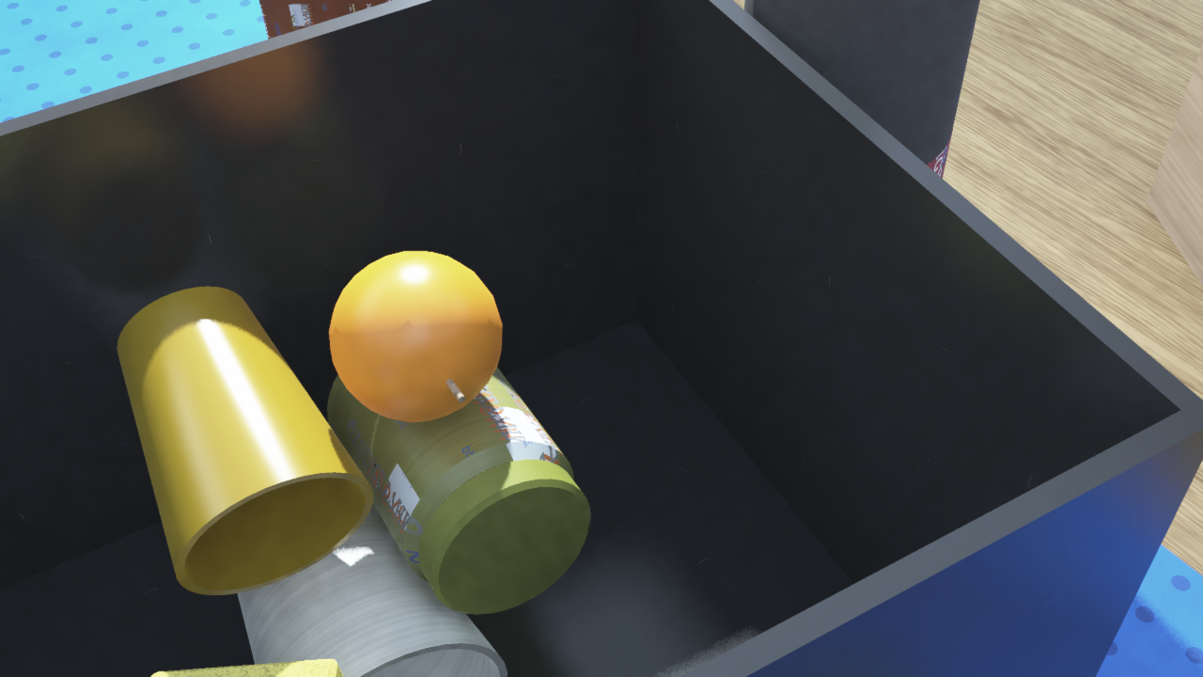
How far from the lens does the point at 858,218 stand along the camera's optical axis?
458mm

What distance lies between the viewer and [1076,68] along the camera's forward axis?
2.261m

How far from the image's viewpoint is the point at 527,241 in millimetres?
605

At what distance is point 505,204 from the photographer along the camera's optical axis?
583mm

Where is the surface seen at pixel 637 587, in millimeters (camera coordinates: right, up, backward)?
(16, -107, -572)

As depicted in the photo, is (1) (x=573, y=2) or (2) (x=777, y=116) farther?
(1) (x=573, y=2)

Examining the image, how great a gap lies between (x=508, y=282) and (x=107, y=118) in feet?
0.682

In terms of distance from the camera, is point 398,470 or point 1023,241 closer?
point 398,470

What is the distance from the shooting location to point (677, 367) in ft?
2.156

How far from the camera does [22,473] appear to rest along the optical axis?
21.36 inches

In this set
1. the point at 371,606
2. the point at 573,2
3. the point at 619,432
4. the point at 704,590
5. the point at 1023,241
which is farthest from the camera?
the point at 1023,241

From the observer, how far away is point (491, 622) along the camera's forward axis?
0.561 m

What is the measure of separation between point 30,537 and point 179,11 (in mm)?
450

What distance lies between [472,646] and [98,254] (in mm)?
200

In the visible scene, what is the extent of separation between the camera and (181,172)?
19.27 inches

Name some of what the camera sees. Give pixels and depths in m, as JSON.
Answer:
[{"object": "cup", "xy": [234, 446], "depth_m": 0.437}]

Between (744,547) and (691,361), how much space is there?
0.325 feet

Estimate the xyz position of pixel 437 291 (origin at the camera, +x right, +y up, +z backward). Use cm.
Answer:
(-5.5, 1.6, -44.6)
